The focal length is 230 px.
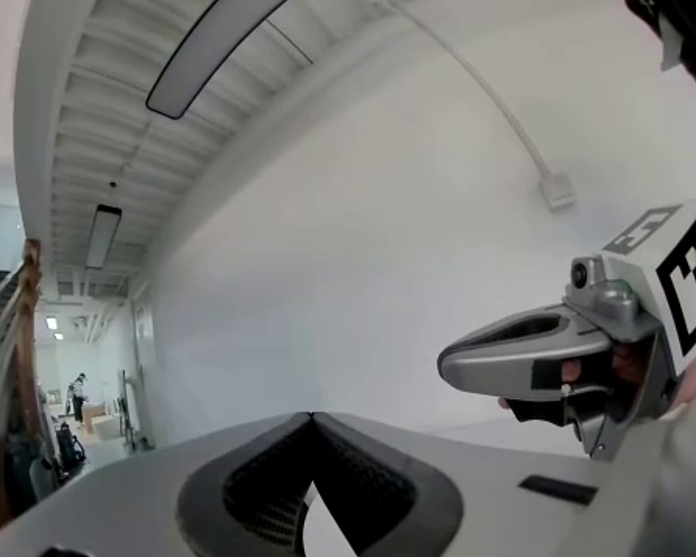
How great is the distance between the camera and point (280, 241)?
107.4 centimetres

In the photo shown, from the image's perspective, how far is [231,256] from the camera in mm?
1258

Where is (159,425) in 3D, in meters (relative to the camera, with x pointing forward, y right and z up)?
(1.815, -2.056, -1.636)

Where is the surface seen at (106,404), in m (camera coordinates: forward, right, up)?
(2.471, -4.168, -2.188)

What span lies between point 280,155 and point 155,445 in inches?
138.32

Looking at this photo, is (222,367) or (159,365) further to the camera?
(159,365)

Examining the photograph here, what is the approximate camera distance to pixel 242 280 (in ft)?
3.900

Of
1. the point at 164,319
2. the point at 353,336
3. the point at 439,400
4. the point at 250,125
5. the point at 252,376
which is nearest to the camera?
the point at 439,400

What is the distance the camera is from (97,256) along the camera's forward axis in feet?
4.946

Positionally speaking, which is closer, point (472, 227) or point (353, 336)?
point (472, 227)

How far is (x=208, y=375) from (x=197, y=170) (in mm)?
1585

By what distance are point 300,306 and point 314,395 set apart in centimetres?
38.4

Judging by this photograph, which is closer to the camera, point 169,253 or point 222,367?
point 222,367

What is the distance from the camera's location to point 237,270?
1216 mm

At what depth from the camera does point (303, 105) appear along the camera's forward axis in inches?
43.01

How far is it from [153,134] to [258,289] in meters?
1.306

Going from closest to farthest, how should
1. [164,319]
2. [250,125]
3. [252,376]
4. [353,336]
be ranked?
1. [353,336]
2. [252,376]
3. [250,125]
4. [164,319]

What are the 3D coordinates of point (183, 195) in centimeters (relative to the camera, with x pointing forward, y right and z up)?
(174.0, -142.8, 77.4)

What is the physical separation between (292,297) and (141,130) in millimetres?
1497

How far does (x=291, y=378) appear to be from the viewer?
96.9 cm

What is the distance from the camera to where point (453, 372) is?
0.146 meters

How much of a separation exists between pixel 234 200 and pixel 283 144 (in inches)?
17.80

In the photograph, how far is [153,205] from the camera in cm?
170.5
